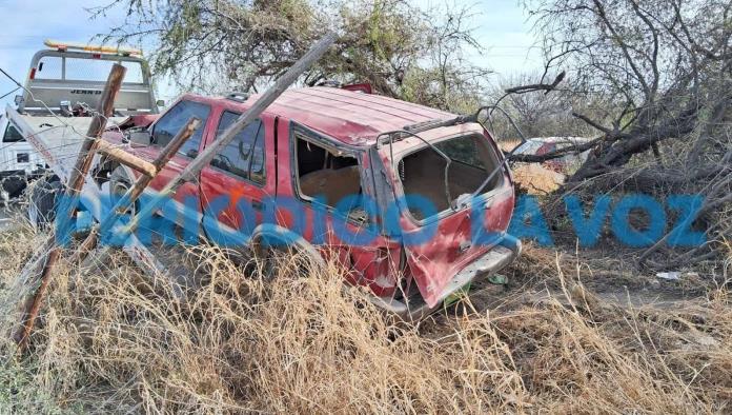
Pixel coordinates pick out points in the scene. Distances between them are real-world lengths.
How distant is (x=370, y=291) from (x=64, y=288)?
2.11 m

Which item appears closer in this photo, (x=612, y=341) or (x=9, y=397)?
(x=9, y=397)

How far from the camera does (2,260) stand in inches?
168

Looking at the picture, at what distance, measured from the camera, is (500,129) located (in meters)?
7.86

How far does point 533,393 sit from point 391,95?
576 centimetres

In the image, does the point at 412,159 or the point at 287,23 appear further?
the point at 287,23

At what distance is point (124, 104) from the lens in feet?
26.2

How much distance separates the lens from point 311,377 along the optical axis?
8.79ft

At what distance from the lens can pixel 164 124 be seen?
4.65 m

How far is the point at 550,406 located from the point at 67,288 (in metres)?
3.24

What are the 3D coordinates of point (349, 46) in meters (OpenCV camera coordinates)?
(-0.25, -2.47, 7.60)

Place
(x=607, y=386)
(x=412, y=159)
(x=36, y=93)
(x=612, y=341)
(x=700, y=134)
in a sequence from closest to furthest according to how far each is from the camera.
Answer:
(x=607, y=386) → (x=612, y=341) → (x=412, y=159) → (x=700, y=134) → (x=36, y=93)

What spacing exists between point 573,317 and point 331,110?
2.27 metres

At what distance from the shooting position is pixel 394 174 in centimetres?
324

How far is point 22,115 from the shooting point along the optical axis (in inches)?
245

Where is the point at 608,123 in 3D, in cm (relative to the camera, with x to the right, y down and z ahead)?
(329, -113, 668)

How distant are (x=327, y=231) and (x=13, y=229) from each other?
3.84 metres

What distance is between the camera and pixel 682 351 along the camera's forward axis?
3066mm

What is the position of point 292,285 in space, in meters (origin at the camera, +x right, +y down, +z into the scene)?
(-0.46, 0.50, 3.12)

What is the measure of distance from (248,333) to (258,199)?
3.56ft

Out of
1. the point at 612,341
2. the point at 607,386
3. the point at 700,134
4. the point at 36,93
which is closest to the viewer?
the point at 607,386

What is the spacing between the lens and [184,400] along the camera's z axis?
2.74 meters

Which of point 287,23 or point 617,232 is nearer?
point 617,232
